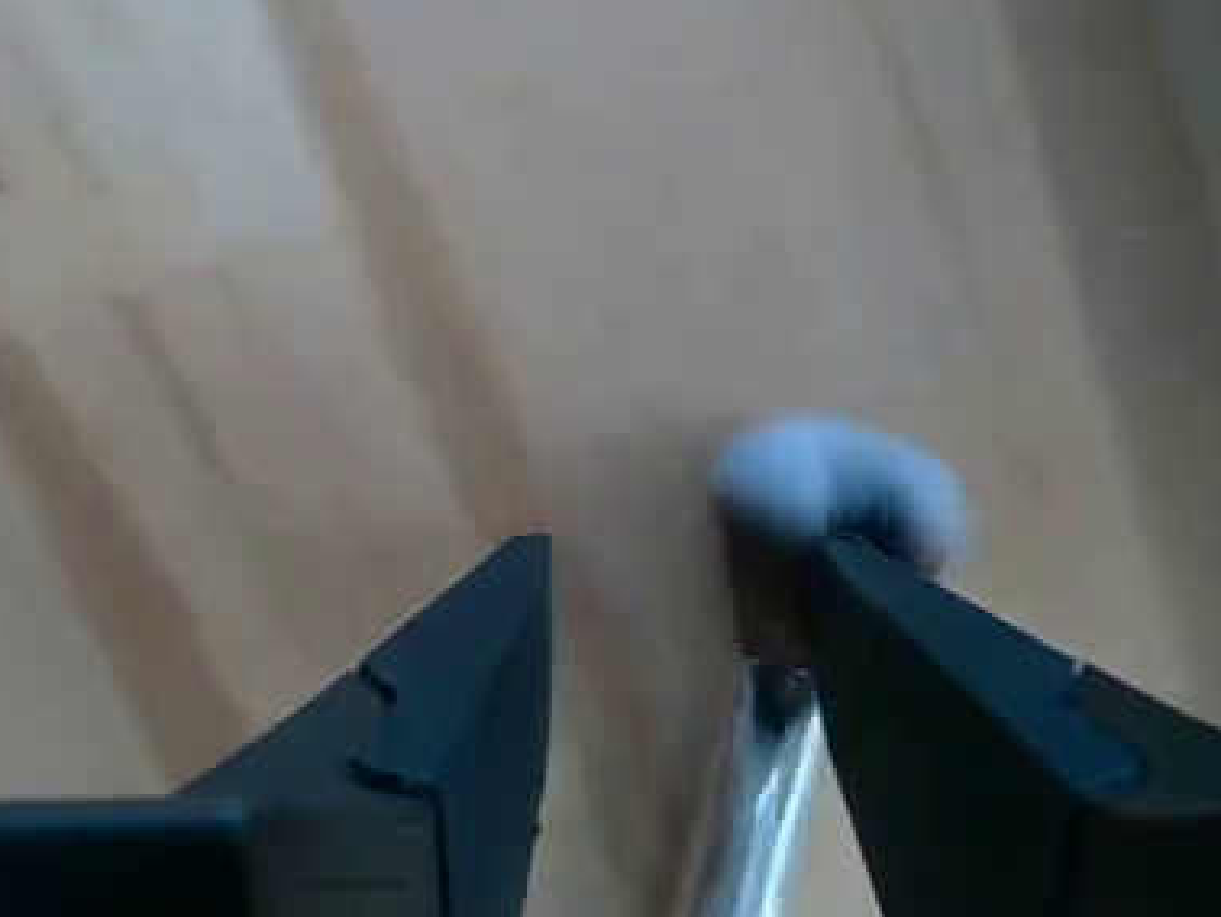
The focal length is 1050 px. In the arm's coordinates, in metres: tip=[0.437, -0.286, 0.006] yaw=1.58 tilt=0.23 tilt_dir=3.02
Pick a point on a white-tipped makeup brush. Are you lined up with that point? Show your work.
White-tipped makeup brush: pixel (828, 495)
Spot straight below the gripper: (698, 562)
Gap right in the image ≈ 0.013 m
Gap up in the image ≈ 0.008 m
Image right, in the arm's axes = (cos(yaw), sin(yaw)) = (cos(1.58), sin(1.58)) = (-0.009, 1.000)
Image up, in the arm's axes = (-sin(yaw), cos(yaw)) = (-1.000, -0.009)
Move = gap right × image right + gap up × image up = 0.013 × (-0.009, 1.000) + 0.008 × (-1.000, -0.009) = (-0.008, 0.013) m
Target = tip + move = (0.437, -0.286) + (-0.008, 0.013) = (0.429, -0.273) m
Distance to move = √((-0.008)² + 0.013²) = 0.015 m
Lined up (within 0.02 m)? 0.015 < 0.02, so yes
